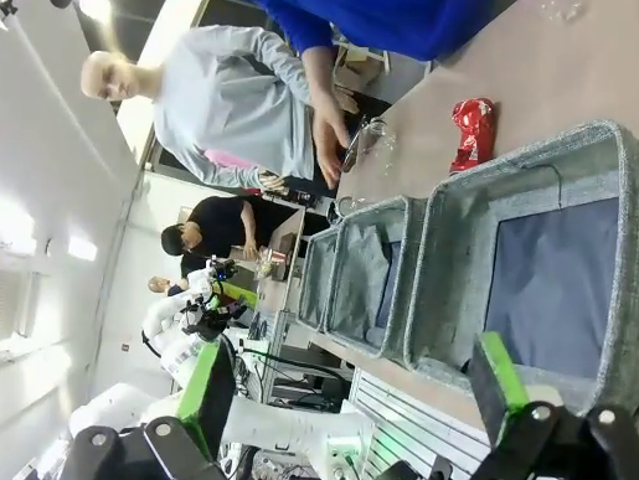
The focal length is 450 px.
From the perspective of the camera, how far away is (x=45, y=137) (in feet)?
9.29

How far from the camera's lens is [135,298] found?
503.3cm

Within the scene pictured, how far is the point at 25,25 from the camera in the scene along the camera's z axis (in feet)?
6.93

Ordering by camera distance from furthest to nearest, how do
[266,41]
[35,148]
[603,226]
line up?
[35,148] → [266,41] → [603,226]

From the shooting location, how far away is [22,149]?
8.312 ft

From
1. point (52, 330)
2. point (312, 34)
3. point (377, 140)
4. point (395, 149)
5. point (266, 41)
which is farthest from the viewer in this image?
point (52, 330)

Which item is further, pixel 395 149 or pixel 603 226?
pixel 395 149

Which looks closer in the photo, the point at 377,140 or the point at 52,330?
the point at 377,140

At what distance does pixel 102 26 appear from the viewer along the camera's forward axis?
350.3cm

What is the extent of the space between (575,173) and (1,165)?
298.0 centimetres

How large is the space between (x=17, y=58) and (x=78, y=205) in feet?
6.00

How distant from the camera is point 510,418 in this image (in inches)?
4.27

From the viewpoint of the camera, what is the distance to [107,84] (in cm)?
116.7

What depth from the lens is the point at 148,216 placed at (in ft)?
17.23

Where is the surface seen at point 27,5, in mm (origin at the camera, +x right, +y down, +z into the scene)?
(-1825, -1424, 2061)

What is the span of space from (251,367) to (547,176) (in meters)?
2.13

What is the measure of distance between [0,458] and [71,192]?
2.33 metres

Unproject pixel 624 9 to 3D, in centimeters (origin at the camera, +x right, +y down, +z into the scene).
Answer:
(32.1, -24.4, 34.6)

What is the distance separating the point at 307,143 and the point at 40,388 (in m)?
3.45

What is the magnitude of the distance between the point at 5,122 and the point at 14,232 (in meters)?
0.78

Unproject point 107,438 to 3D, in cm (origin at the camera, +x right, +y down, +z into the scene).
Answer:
(-5.5, 5.1, 9.9)

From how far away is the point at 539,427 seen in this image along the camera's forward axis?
0.10m
